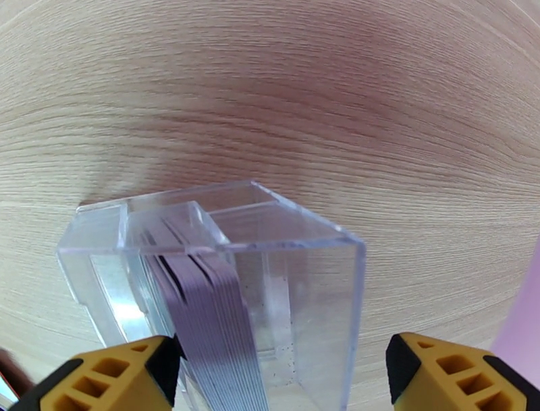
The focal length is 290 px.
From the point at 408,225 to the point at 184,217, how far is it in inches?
4.45

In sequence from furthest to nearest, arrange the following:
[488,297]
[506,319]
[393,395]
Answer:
[506,319] > [488,297] > [393,395]

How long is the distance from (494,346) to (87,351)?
395 millimetres

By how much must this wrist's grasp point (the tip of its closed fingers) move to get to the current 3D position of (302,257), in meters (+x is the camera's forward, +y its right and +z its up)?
(0.050, 0.009, 0.026)

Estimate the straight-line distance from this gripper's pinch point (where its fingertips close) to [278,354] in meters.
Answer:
0.080

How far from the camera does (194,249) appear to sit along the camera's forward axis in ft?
0.284

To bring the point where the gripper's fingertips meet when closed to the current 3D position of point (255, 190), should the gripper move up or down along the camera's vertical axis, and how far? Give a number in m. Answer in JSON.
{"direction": "up", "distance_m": 0.058}

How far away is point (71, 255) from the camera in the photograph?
120 millimetres

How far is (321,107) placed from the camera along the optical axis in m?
0.118

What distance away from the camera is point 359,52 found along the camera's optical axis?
111mm

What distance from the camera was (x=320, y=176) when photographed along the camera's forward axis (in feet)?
0.419

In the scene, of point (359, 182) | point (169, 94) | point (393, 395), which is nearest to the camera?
point (393, 395)

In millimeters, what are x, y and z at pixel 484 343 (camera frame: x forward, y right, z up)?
(211, 217, -139)

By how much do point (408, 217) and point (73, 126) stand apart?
17.7cm

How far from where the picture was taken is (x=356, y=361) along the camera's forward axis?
174 millimetres

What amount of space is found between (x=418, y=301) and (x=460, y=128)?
111 mm

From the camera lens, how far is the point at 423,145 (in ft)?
0.427

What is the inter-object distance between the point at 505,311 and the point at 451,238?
15.6cm

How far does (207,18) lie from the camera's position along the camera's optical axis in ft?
0.318

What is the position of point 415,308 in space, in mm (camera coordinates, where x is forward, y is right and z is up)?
(166, 90, -64)

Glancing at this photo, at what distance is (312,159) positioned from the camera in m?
0.125

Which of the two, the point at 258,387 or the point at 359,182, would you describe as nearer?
the point at 258,387

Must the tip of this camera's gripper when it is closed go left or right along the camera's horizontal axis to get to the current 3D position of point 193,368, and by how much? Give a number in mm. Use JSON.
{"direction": "left", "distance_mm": 32}

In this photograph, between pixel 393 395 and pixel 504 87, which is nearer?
pixel 393 395

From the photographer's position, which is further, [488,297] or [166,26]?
[488,297]

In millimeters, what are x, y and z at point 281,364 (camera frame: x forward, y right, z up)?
(164, 1, -98)

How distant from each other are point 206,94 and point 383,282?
13.4 centimetres
